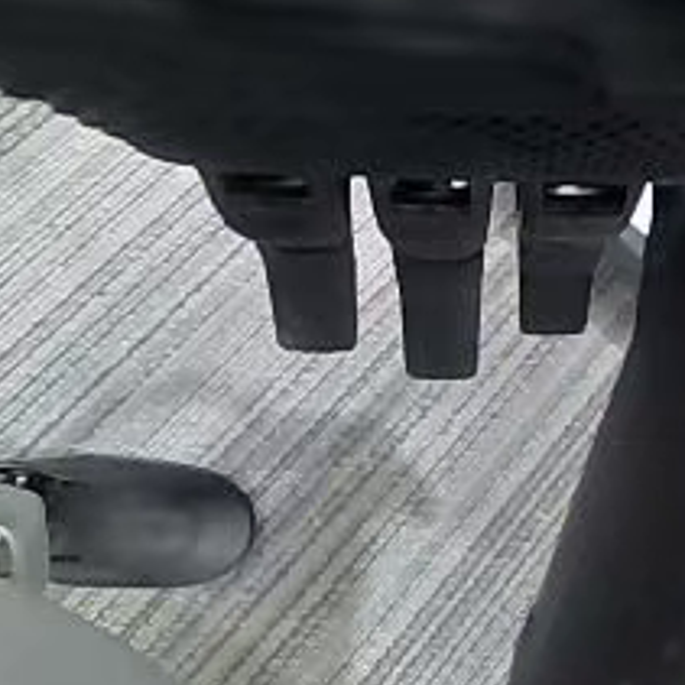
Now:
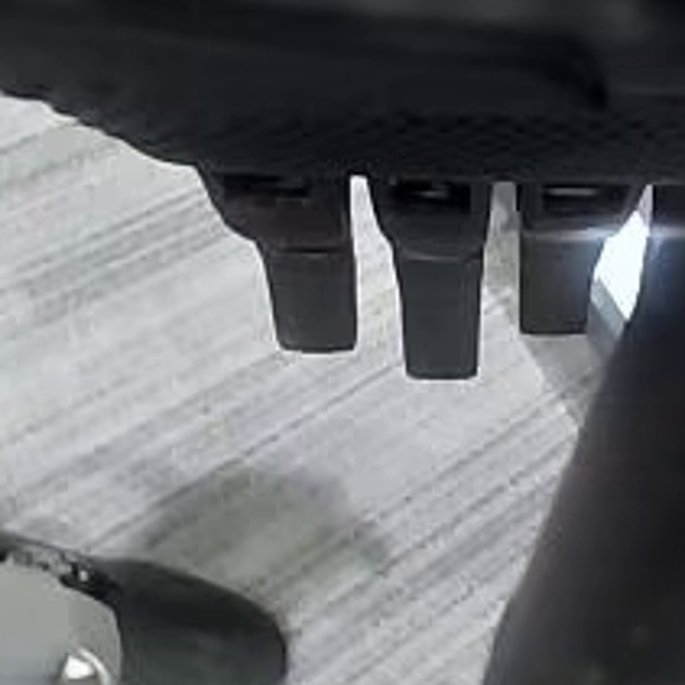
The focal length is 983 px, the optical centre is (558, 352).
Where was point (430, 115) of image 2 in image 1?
on the gripper
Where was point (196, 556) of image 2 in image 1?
[144, 445]
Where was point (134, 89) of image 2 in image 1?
on the gripper
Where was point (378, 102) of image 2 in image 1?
on the gripper
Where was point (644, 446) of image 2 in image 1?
on the gripper
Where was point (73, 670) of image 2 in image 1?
out of view
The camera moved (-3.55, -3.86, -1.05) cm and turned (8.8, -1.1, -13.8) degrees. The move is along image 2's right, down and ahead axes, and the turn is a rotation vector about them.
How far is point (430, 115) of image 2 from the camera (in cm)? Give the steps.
Same point in image 1: it moves with the camera, so can't triangulate
Estimated depth ≈ 7.5 cm
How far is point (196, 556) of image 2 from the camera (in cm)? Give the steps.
Same point in image 1: (144, 445)
Lens distortion: small
Corrected for the turn = (144, 445) rotated by (-8.8, 1.1, 13.8) degrees = (130, 496)
Disparity in x = 130 − 196 = -66 px
Pixels from centre = 130 − 558 = -428 px
Depth = (focal length × move right − pixels from centre × move ahead) / disparity = (983 × (-3.55) − (-428) × (-1.05)) / (-66) = (-3489.65 − 449.4) / (-66) = -3939.05 / (-66) = 59.7 cm
